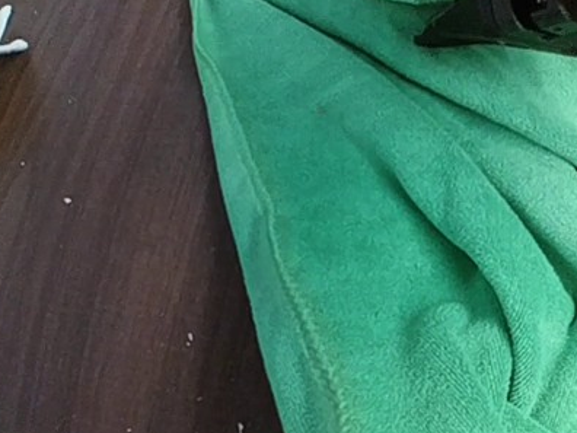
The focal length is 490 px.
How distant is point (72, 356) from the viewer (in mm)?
228

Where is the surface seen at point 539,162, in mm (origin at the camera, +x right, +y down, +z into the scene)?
(110, -25, 194)

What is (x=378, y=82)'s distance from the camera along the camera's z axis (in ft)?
0.763

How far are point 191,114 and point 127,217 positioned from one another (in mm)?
66

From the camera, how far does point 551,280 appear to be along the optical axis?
17.9 cm

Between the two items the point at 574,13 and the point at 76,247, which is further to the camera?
the point at 76,247

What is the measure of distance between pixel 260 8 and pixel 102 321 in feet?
0.631

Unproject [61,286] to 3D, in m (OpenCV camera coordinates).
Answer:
(-0.123, 0.036, 0.244)

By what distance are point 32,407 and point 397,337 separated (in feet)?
0.625

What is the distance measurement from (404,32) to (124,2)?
207mm

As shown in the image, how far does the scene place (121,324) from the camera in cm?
22.9

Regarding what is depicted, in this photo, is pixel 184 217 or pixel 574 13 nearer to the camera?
pixel 574 13

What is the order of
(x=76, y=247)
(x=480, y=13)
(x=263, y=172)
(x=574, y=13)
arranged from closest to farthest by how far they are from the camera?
(x=574, y=13) < (x=480, y=13) < (x=263, y=172) < (x=76, y=247)

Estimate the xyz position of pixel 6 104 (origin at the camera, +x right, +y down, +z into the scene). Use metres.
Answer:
(-0.204, -0.081, 0.309)

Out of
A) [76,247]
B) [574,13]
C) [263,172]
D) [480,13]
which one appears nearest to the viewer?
[574,13]

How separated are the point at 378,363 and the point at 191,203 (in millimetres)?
124

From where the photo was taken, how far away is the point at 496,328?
175mm

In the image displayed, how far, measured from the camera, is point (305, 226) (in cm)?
21.6

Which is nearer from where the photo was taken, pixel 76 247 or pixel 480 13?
pixel 480 13

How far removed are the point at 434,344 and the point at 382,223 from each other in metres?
0.059

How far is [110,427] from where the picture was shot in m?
0.211

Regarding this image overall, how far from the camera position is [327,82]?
241 millimetres

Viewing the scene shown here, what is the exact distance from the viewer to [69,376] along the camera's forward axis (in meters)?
0.224
